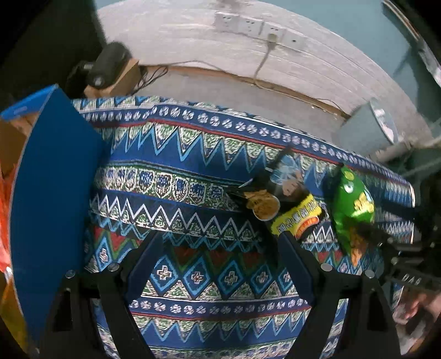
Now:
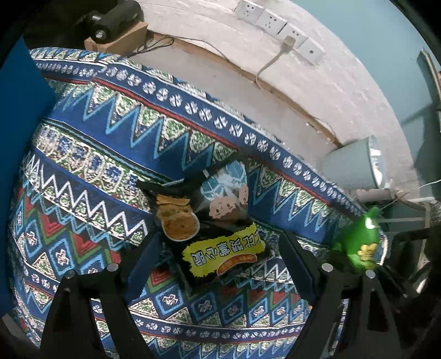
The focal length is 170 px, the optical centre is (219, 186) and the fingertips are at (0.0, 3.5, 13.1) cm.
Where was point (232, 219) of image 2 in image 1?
[298, 193]
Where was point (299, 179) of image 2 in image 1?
[327, 157]
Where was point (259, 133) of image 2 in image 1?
[290, 131]
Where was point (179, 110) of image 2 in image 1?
[232, 130]
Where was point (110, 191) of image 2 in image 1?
[200, 203]
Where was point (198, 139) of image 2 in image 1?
[252, 148]
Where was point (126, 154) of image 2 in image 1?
[204, 172]
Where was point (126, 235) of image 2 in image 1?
[220, 233]
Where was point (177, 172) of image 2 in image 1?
[245, 175]
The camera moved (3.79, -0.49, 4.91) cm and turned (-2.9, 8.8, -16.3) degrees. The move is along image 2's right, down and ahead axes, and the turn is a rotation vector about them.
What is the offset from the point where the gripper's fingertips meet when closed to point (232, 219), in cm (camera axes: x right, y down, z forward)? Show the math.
Same point in image 1: (298, 193)
Lens distortion: too large to triangulate
Depth ≈ 10.6 cm
Right of the camera = (x - centre x) * depth / focal length = (232 - 219) * 10.6 / 170 = 0.8 cm
Down from the camera = (y - centre y) * depth / focal length = (219 - 186) * 10.6 / 170 = 2.1 cm
Offset = (right, down, depth) - fingertips = (0.8, 2.1, 10.6) - (0.0, 3.5, 13.1) = (0.8, -1.4, -2.5) cm
If I closed now, would that point be between the fingertips? no
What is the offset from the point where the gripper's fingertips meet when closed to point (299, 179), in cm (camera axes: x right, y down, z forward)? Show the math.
Same point in image 1: (327, 157)
Lens distortion: too large to triangulate
Depth ≈ 15.9 cm
Right of the camera ≈ 8.1 cm
Down from the camera ≈ -0.6 cm
Offset = (right, down, depth) - fingertips = (8.1, -0.6, 15.9) - (0.0, 3.5, 13.1) = (8.1, -4.1, 2.8) cm
If I closed now, would that point be between the fingertips? no
